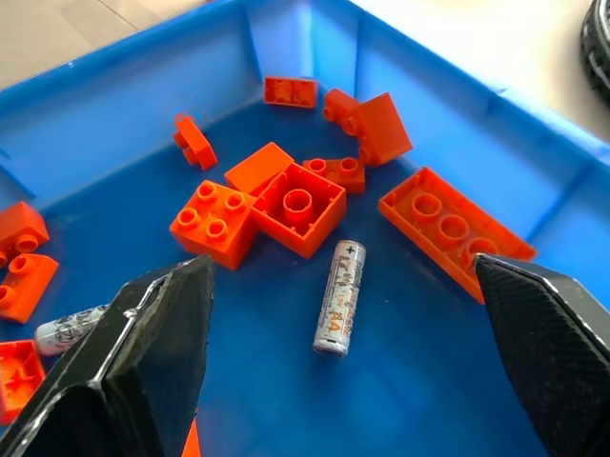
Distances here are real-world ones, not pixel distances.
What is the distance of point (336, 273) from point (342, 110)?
9.3cm

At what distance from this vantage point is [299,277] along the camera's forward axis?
0.162 metres

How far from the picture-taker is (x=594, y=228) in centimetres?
12.1

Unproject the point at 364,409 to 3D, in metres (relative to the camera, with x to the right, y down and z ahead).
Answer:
(0.023, 0.065, 0.133)

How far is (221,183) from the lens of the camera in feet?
0.640

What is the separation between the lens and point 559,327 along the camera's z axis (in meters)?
0.065

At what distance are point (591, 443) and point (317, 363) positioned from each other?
0.307 ft

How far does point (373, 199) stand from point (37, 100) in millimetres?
158

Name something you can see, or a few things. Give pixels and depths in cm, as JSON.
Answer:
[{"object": "long flat brick", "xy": [456, 232], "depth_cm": 15.5}, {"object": "square hollow brick", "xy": [297, 207], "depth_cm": 16.8}]

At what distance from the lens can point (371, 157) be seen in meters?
0.182

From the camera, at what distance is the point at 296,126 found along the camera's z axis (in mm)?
210

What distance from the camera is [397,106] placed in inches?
6.97

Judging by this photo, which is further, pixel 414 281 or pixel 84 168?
pixel 84 168

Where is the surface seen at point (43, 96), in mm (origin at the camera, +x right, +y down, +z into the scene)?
(-115, -59, 166)

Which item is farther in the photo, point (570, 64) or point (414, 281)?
point (570, 64)

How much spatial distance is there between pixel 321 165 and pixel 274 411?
0.357 ft

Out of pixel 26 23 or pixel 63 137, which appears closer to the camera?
pixel 63 137

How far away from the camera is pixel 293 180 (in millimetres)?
172
